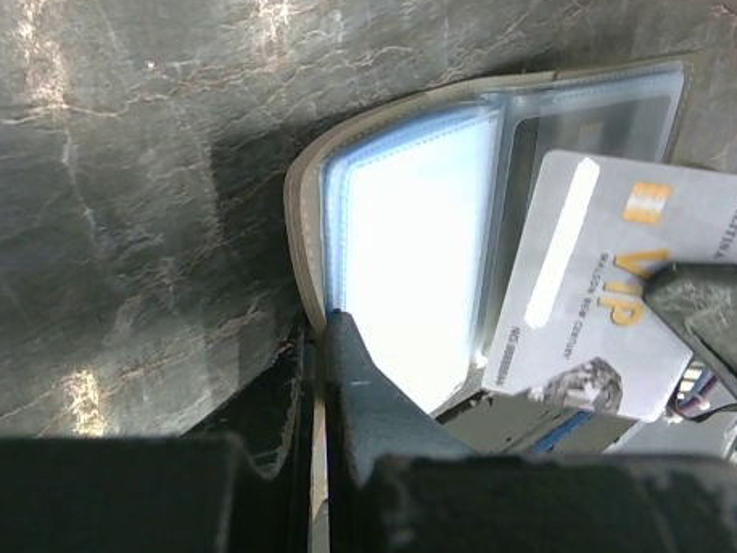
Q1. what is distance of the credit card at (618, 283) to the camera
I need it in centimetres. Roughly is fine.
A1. Approximately 17 centimetres.

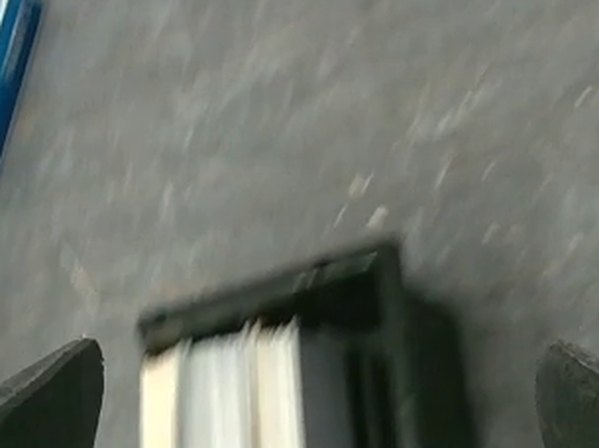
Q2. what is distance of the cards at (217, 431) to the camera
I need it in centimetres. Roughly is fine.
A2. Approximately 35 centimetres.

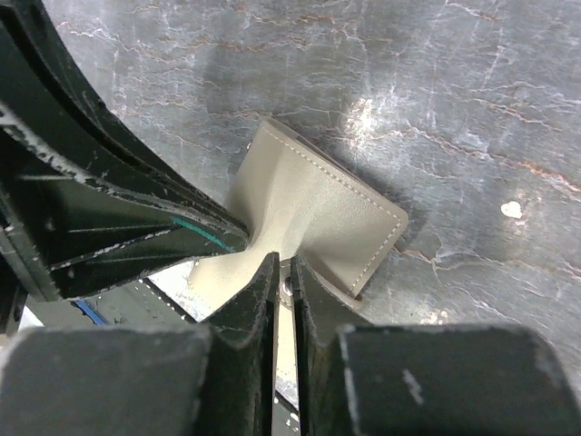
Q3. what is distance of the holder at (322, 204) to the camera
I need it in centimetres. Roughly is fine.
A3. Approximately 15 centimetres.

